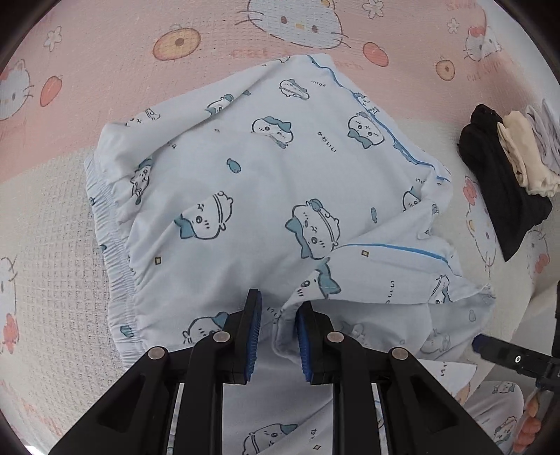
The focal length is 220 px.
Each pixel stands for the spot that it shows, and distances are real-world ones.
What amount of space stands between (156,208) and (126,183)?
0.029 m

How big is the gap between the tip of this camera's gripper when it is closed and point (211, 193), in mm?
75

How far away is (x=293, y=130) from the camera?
0.557 ft

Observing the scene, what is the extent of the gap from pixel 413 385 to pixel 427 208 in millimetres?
145

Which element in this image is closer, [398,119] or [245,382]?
[245,382]

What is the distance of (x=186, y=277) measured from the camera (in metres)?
0.113

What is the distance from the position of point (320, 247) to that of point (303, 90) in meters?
0.174

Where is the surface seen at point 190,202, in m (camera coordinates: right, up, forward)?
(-0.055, 0.022, 0.127)

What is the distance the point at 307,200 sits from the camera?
0.478 feet

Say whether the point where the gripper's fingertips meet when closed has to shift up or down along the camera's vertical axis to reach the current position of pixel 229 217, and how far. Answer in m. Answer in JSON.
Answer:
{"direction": "up", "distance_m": 0.047}

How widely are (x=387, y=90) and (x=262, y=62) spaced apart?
19.5 centimetres

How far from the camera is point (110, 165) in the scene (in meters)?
0.107

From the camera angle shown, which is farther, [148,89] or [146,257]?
[148,89]

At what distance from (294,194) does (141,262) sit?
10.8 cm

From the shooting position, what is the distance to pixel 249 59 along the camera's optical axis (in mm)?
204

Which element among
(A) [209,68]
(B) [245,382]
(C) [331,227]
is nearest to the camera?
(B) [245,382]

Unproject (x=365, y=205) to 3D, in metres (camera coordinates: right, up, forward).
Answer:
(0.068, 0.024, 0.155)

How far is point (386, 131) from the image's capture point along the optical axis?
19.7cm

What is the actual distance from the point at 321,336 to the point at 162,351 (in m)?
0.064

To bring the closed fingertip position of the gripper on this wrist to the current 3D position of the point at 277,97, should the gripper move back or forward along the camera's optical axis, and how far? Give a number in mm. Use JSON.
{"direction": "forward", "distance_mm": 52}

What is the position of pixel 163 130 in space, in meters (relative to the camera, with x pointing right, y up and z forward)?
(-0.087, 0.081, 0.133)

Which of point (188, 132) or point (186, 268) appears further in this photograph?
point (188, 132)

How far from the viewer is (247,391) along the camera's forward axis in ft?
0.348

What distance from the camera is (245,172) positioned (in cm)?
14.2

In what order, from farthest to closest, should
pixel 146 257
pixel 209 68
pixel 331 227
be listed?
1. pixel 209 68
2. pixel 331 227
3. pixel 146 257

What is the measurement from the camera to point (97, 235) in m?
0.104

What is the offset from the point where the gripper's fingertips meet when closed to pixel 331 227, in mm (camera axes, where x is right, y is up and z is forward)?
(37, 41, 13)
